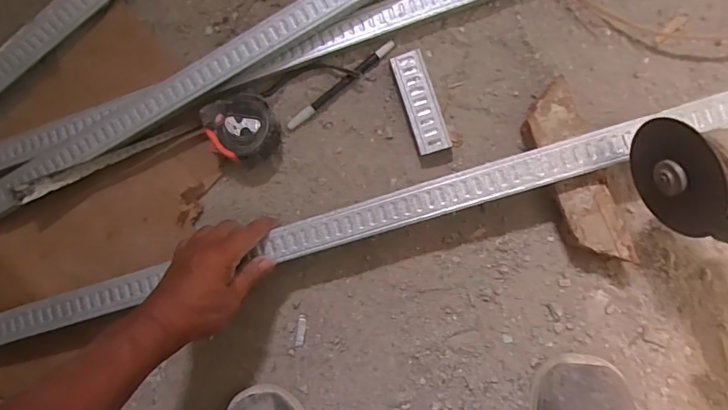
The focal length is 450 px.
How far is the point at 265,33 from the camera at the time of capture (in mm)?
468

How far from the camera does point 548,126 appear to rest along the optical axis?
460mm

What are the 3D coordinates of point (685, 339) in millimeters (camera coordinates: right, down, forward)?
(322, 135, 485)

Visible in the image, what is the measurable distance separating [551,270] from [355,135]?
0.255 meters

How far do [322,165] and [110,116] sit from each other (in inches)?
9.58

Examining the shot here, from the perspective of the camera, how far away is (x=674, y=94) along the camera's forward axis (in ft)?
1.620

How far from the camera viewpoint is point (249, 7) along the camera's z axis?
0.514 meters

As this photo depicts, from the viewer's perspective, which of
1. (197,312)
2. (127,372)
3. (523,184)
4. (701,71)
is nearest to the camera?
(127,372)

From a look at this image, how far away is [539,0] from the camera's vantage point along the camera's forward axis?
50.3cm

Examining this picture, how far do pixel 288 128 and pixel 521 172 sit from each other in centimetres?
25.2

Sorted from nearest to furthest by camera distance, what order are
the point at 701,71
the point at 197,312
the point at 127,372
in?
1. the point at 127,372
2. the point at 197,312
3. the point at 701,71

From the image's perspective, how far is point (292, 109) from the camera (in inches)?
20.25

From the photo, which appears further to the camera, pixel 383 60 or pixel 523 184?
pixel 383 60

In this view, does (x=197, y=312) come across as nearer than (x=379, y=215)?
Yes

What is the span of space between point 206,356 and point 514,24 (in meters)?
0.511

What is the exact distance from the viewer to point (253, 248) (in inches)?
18.16

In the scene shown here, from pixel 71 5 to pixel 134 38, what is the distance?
8.7 cm

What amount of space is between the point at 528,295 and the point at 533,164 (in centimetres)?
14.6

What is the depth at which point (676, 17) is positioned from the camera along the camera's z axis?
1.618 ft

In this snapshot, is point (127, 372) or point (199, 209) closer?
point (127, 372)

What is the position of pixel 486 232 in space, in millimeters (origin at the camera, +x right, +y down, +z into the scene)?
(131, 30, 499)

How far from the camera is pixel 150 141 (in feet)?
1.601

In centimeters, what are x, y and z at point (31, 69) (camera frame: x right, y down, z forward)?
(-39.0, -15.9, 49.3)
